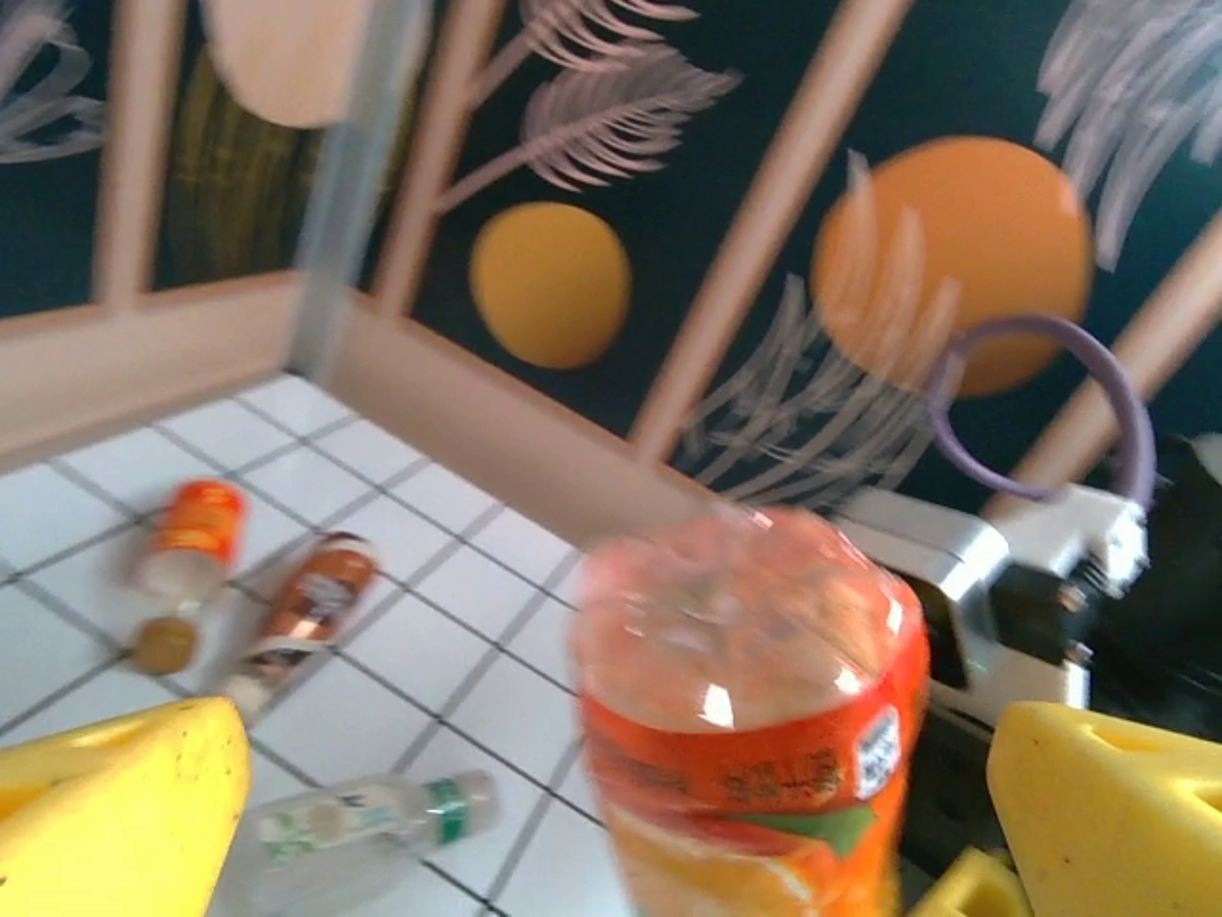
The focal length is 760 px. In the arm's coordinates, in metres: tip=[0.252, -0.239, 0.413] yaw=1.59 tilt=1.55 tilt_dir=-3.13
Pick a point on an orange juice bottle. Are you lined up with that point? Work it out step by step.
Orange juice bottle: at (753, 660)
Going straight down, the gripper lands: below the image
Gap right in the image ~ 0.021 m
Gap up in the image ~ 0.020 m
Image right, in the arm's axes = (cos(yaw), sin(yaw)) = (cos(1.59), sin(1.59)) = (-0.019, 1.000)
Image up, in the arm's axes = (-sin(yaw), cos(yaw)) = (-1.000, -0.019)
Move = gap right * image right + gap up * image up = 0.021 * (-0.019, 1.000) + 0.020 * (-1.000, -0.019) = (-0.020, 0.021) m
Target = tip + move = (0.252, -0.239) + (-0.020, 0.021) = (0.232, -0.218) m
Distance to move = sqrt((-0.020)**2 + 0.021**2) = 0.029 m
Lined up (within 0.02 m)? 0.029 >= 0.02, so no
